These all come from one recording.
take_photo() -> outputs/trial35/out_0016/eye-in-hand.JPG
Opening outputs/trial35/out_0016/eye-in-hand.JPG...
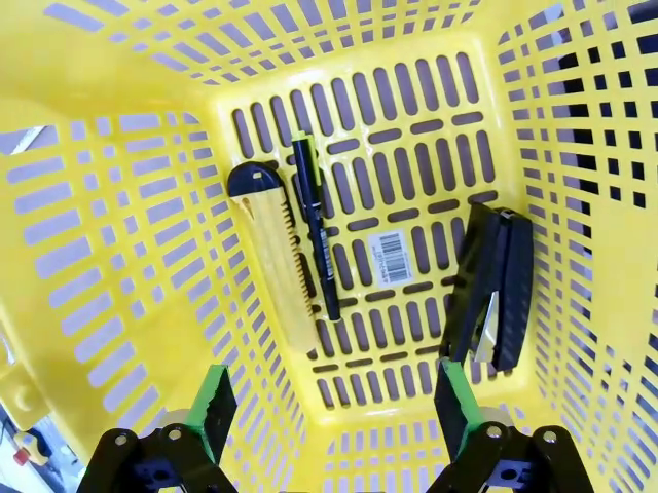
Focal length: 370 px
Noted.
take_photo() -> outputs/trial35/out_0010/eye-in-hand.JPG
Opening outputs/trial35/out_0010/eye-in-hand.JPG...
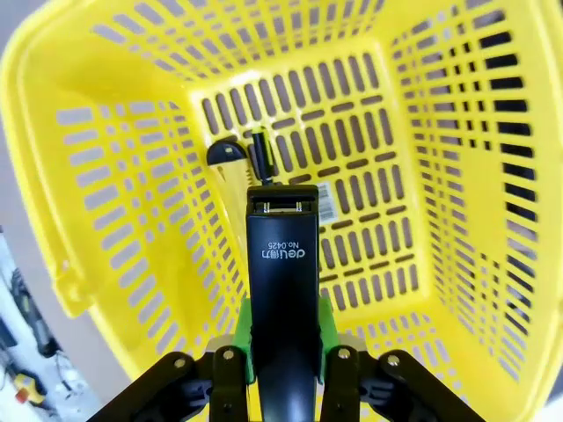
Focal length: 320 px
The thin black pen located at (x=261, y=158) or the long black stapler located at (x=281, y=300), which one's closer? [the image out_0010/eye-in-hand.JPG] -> long black stapler
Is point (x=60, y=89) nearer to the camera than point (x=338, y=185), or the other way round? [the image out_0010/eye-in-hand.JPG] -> point (x=60, y=89)
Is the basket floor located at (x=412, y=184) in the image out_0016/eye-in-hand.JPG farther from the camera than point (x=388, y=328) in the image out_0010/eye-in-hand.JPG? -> No
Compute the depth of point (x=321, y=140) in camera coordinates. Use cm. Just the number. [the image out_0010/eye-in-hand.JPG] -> 28.1
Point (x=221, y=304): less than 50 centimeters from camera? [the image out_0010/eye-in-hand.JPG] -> Yes
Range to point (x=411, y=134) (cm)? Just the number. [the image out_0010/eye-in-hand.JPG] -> 26.4
